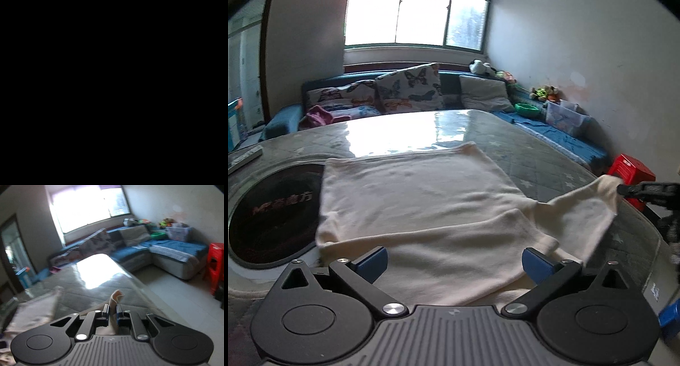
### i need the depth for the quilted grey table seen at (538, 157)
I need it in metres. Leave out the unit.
0.45

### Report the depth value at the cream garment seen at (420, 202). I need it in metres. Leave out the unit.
0.27

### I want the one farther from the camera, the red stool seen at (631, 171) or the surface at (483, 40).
surface at (483, 40)

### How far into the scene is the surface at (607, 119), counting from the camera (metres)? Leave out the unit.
1.53

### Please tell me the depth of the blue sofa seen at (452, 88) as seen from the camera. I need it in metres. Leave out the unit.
1.97

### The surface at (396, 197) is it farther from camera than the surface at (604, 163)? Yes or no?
no

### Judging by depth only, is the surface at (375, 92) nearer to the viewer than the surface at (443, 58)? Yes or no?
yes

